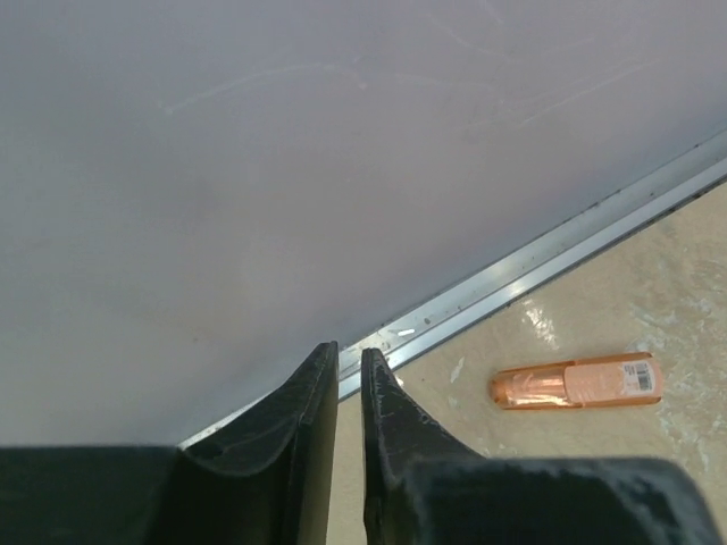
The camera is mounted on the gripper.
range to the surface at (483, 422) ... 260 mm
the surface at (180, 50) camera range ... 81 mm
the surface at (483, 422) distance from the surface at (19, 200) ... 232 mm
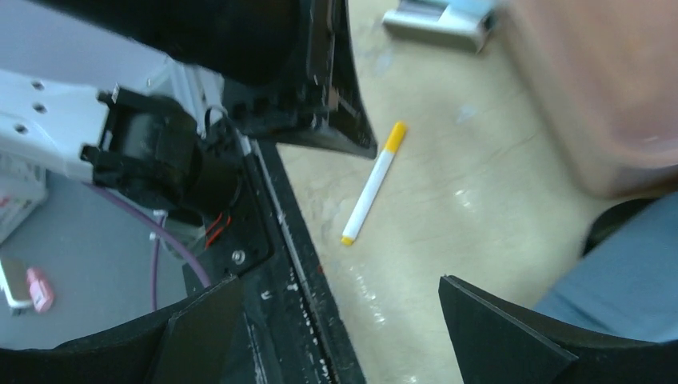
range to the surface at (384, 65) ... 361 mm
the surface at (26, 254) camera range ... 545 mm
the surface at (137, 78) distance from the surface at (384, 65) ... 423 mm
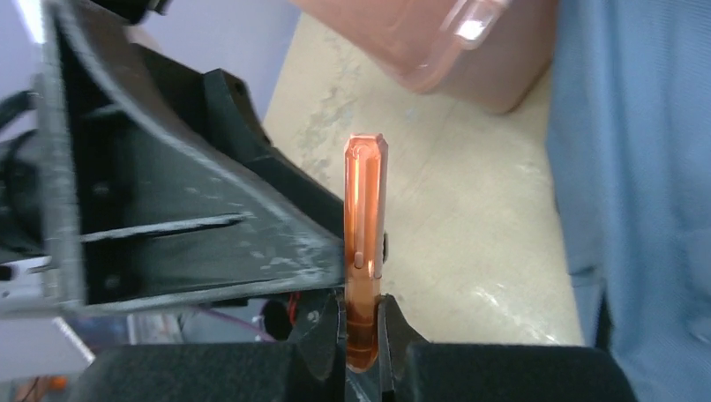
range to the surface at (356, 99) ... 478 mm
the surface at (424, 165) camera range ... 375 mm
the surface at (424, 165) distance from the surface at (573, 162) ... 191 mm
